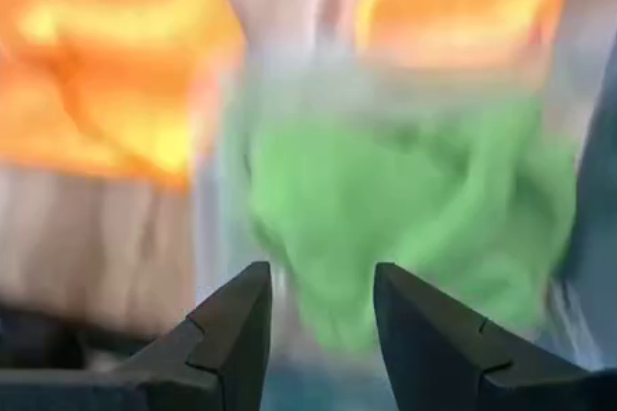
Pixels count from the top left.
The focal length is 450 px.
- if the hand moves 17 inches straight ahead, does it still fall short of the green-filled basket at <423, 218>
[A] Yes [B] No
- [B] No
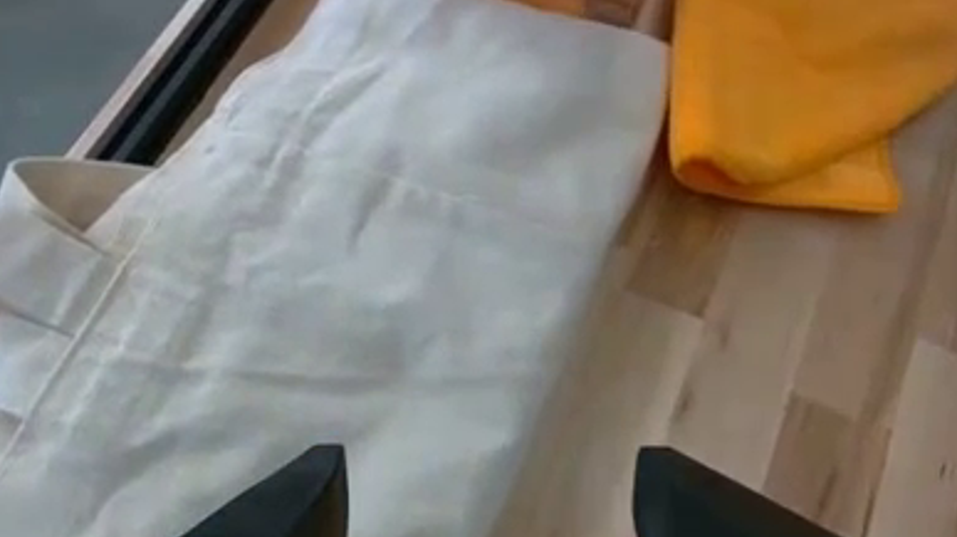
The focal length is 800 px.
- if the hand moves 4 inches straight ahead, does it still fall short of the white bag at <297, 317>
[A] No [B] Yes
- [B] Yes
